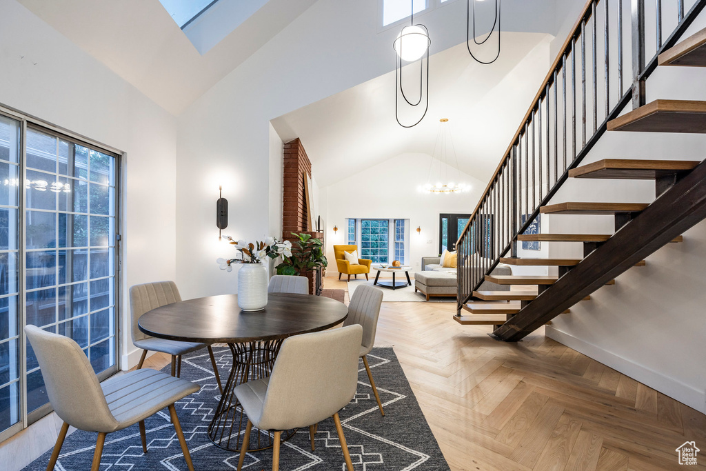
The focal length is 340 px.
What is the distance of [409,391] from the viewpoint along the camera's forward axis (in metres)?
2.58

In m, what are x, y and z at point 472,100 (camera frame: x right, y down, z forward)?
(2.14, -2.42, 6.04)

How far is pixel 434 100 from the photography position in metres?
5.54

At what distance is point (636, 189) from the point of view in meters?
2.82

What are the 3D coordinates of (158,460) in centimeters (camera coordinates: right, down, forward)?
(-102, 118, 177)

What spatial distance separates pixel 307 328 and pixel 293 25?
11.8ft

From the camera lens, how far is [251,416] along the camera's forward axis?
1.37m

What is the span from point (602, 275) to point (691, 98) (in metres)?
1.36

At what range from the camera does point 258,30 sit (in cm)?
356

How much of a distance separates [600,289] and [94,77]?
15.3ft

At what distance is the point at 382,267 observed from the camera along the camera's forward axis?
7.70 meters

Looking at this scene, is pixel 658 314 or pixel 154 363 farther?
pixel 154 363

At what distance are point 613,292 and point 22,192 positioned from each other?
4.58 m

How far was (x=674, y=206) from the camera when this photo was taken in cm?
190

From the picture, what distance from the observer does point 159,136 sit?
11.4ft

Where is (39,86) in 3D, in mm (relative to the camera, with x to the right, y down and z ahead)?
(-1971, -937, 2127)

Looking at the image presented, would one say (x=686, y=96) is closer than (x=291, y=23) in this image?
Yes

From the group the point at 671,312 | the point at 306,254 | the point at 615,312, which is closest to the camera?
the point at 671,312

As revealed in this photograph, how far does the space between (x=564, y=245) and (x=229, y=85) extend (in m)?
4.10

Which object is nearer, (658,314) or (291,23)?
(658,314)

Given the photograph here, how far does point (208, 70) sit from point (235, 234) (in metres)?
1.76

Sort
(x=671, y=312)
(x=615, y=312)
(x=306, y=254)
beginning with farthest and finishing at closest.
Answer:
(x=306, y=254) > (x=615, y=312) > (x=671, y=312)

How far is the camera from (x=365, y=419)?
7.15ft
